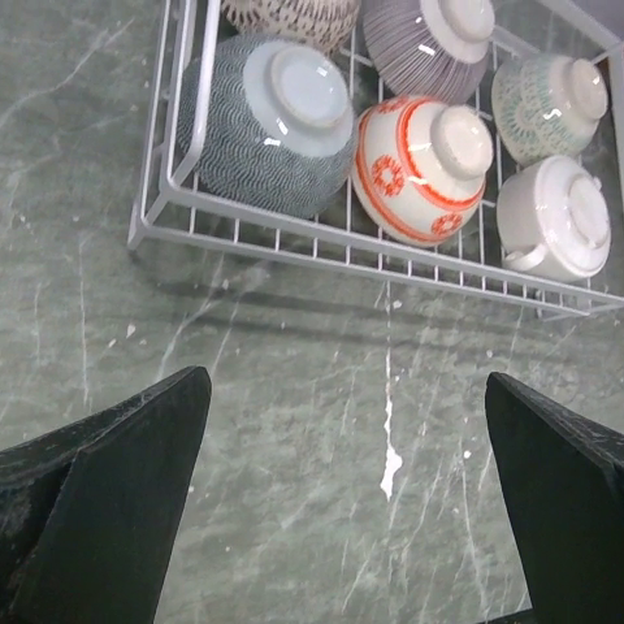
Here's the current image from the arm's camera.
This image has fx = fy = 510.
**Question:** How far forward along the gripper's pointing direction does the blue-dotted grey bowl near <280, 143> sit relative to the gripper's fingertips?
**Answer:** 16.3 cm

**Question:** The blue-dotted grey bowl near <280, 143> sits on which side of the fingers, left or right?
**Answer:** Left

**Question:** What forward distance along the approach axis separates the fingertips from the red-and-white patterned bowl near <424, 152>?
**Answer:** 21.2 cm

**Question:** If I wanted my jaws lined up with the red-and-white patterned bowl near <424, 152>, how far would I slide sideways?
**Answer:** 4.4 cm right

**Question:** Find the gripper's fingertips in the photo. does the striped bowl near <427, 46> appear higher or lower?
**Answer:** Higher

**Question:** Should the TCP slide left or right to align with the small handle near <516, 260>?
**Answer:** Right

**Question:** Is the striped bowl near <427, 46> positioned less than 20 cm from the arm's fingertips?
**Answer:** No

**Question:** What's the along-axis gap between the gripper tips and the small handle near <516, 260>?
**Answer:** 21.3 cm

